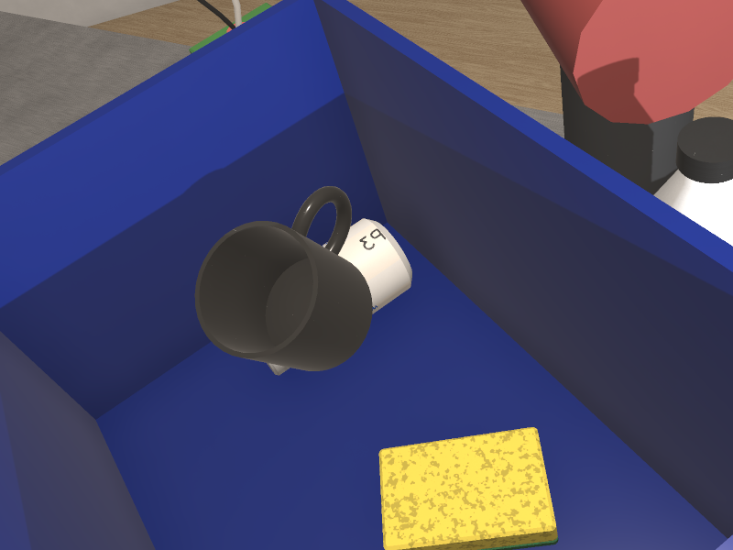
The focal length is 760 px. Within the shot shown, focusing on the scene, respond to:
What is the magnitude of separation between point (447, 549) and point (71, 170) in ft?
1.04

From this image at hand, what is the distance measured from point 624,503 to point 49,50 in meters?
0.89

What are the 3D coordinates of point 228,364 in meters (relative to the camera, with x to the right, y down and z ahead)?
(-0.107, 0.069, 0.591)

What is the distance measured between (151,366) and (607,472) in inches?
13.38

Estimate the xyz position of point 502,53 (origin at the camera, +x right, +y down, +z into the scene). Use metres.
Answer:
(0.367, -0.597, 2.060)

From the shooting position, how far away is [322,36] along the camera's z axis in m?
0.51

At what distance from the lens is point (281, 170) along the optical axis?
21.65 inches

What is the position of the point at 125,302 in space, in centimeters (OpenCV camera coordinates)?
(-17.1, 2.0, 54.1)

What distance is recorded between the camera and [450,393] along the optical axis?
1.731ft

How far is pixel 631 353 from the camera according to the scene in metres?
0.39

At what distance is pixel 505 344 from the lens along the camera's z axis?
1.777 ft

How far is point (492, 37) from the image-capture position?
2117 mm

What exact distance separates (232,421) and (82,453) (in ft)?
0.35

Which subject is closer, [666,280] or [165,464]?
[666,280]

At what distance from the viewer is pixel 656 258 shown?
0.32 metres

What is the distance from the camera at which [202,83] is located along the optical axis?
0.48 m

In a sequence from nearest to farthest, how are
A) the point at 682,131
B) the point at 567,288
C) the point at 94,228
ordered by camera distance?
1. the point at 682,131
2. the point at 567,288
3. the point at 94,228

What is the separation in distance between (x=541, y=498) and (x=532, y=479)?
0.01 m

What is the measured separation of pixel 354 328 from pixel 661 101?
225 millimetres

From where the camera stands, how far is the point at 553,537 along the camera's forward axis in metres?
0.44

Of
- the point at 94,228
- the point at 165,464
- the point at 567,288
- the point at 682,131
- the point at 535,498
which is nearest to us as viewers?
the point at 682,131

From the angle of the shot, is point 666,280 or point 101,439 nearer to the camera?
point 666,280
